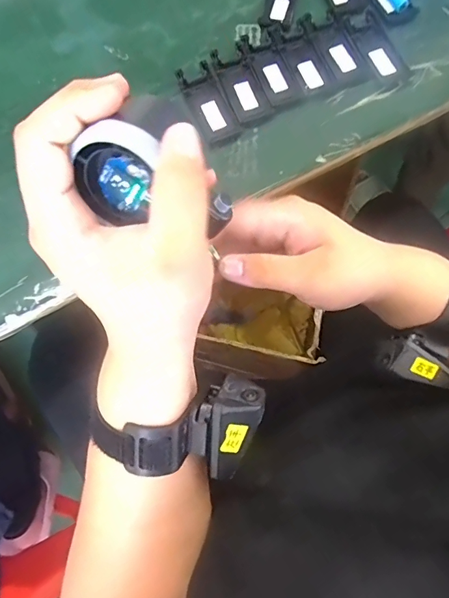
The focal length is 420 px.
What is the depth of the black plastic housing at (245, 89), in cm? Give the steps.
Edge pixels: (215, 51), (252, 125)
Physical span: about 9.1 cm
Span in the image = sqrt((252 - 215)^2 + (125 - 51)^2) = 83 px
Distance = focal length * physical span / span in the image = 420 * 9.1 / 83 = 46.0 cm
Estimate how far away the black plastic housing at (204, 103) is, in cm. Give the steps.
Edge pixels: (181, 70), (221, 144)
Physical span: about 9.3 cm
Span in the image = sqrt((221 - 181)^2 + (144 - 70)^2) = 84 px
Distance = focal length * physical span / span in the image = 420 * 9.3 / 84 = 46.5 cm
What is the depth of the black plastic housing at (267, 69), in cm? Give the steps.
Edge pixels: (243, 38), (283, 108)
Physical span: about 9.0 cm
Span in the image = sqrt((283 - 243)^2 + (108 - 38)^2) = 81 px
Distance = focal length * physical span / span in the image = 420 * 9.0 / 81 = 46.7 cm
